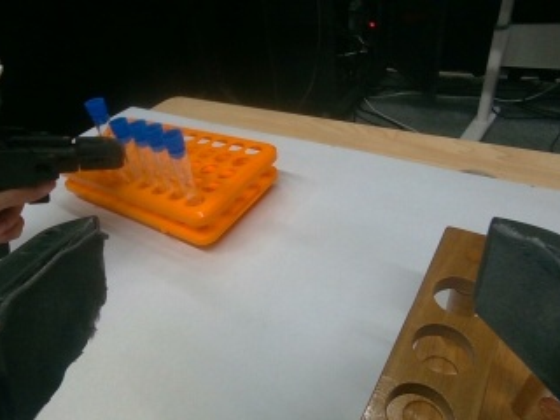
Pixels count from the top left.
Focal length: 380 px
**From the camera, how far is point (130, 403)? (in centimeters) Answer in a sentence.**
Point (130, 403) sits 24.0 cm from the camera.

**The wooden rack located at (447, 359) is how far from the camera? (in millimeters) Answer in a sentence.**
The wooden rack located at (447, 359) sits 161 mm from the camera.

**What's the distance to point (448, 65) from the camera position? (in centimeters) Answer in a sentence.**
Point (448, 65) has a depth from the camera of 206.3 cm.

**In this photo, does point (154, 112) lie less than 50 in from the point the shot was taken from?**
yep

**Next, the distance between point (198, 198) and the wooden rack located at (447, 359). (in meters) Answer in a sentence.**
From point (198, 198) to the wooden rack located at (447, 359) it is 0.225 m.

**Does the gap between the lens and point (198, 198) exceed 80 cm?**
nope

